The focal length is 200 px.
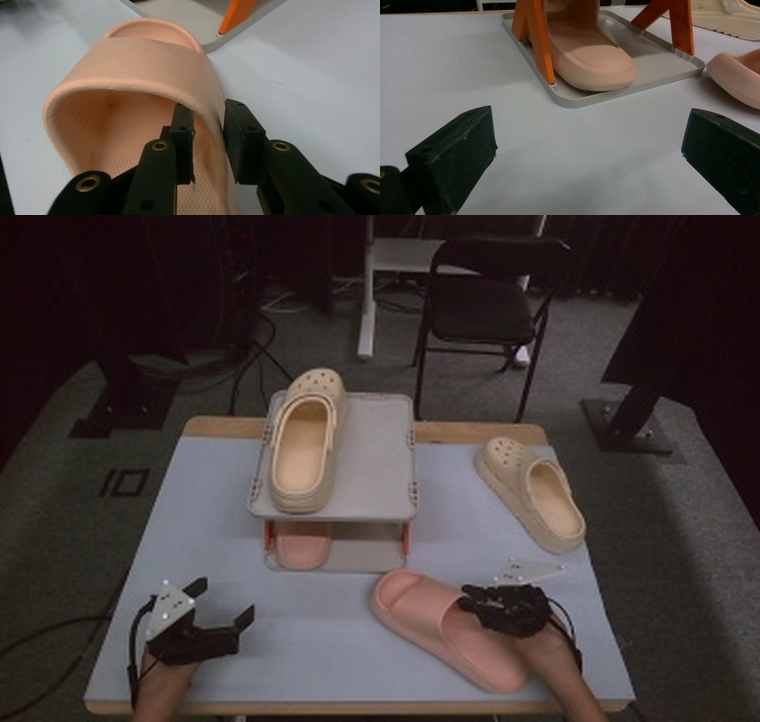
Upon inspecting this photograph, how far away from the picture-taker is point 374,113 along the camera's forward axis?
14.8cm

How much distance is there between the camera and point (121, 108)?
6.67 inches

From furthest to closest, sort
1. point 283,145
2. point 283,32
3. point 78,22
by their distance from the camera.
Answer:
point 78,22, point 283,32, point 283,145

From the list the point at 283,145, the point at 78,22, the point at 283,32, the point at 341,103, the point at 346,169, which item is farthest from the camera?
the point at 78,22

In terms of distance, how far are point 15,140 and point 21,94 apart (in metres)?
0.060

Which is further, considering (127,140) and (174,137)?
(127,140)

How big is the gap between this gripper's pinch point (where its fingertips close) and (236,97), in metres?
0.069

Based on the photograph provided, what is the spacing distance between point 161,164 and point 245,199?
0.088 m

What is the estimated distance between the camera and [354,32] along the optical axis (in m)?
0.195

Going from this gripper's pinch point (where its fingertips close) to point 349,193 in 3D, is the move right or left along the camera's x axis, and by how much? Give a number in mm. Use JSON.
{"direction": "right", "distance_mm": 37}

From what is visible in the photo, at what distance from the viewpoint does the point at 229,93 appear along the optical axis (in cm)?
17.4

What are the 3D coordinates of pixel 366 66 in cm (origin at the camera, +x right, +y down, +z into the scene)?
(15.7, -3.7, 17.2)

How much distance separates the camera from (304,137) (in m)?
0.145

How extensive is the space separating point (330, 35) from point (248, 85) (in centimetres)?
10.7

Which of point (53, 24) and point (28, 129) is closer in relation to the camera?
point (28, 129)

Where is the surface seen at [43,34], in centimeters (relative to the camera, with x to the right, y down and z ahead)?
(-20.3, -10.1, 26.8)

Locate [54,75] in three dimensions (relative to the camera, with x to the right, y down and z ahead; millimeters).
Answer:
(-153, -36, 219)

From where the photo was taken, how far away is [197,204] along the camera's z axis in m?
0.105

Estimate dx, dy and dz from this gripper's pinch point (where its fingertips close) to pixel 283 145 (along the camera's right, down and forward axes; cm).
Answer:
(2.5, 0.7, -4.2)

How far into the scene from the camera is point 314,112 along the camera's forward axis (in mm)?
154

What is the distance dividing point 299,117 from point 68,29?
0.302m

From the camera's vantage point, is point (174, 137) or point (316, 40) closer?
point (174, 137)

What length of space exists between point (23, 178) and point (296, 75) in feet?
0.811

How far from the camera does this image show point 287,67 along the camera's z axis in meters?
0.182

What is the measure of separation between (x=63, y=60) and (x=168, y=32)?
0.482 feet

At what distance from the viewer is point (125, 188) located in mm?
65

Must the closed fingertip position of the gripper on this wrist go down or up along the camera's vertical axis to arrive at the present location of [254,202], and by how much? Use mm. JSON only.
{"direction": "down", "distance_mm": 53}
